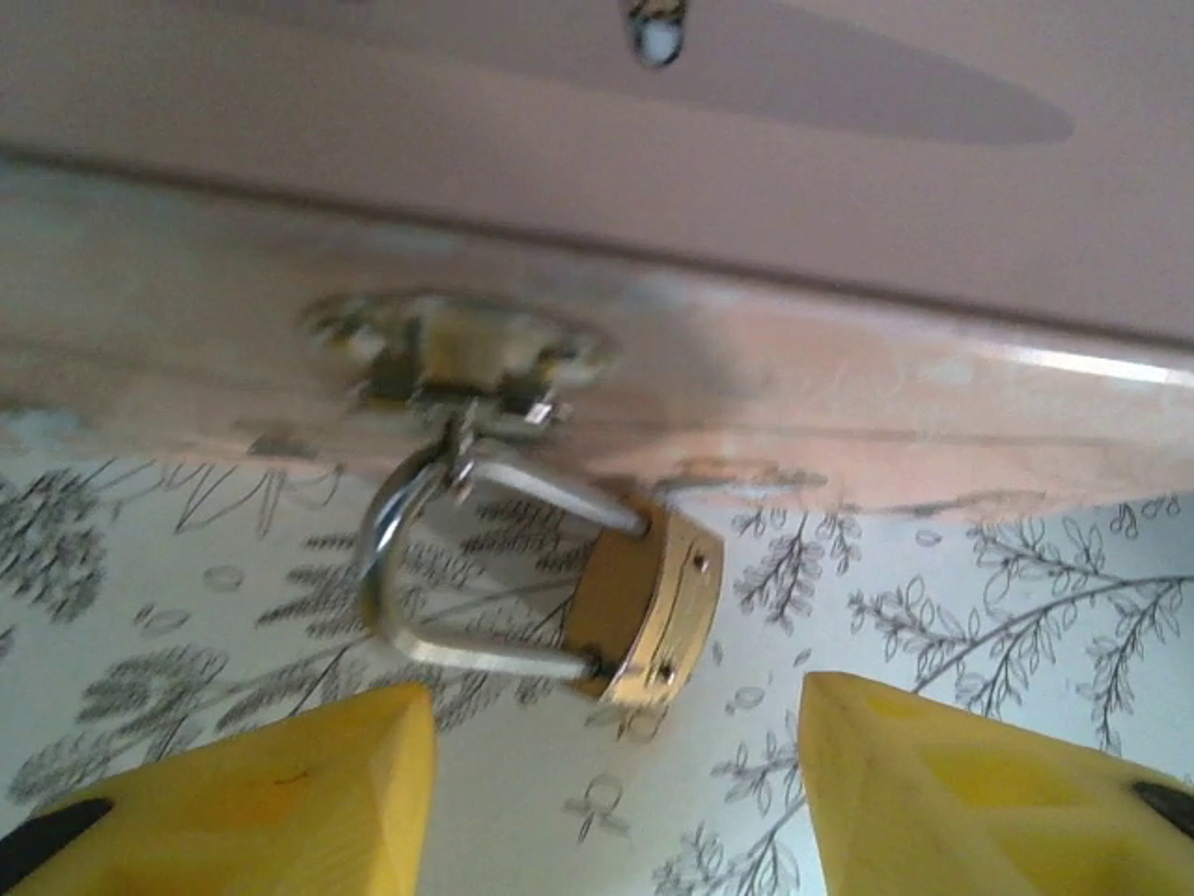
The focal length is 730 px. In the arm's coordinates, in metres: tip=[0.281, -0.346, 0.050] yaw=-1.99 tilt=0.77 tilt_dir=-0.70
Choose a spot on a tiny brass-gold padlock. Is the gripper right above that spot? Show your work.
Tiny brass-gold padlock: at (652, 602)
Going straight down, the gripper lands at: (591, 708)
Offset right in the picture ≈ 0.007 m
Offset up in the picture ≈ 0.015 m
Picture right, in the arm's axes = (cos(yaw), sin(yaw)) = (cos(-1.99), sin(-1.99)) = (-0.407, -0.913)
Picture up, in the arm's axes = (-sin(yaw), cos(yaw)) = (0.913, -0.407)
Move = offset right * picture right + offset up * picture up = 0.007 * (-0.407, -0.913) + 0.015 * (0.913, -0.407) = (0.011, -0.012) m
Goal = tip + move = (0.281, -0.346) + (0.011, -0.012) = (0.292, -0.358) m
Length of the move = sqrt(0.011^2 + (-0.012)^2) = 0.016 m
Lined up (within 0.02 m)? 0.016 < 0.02, so yes
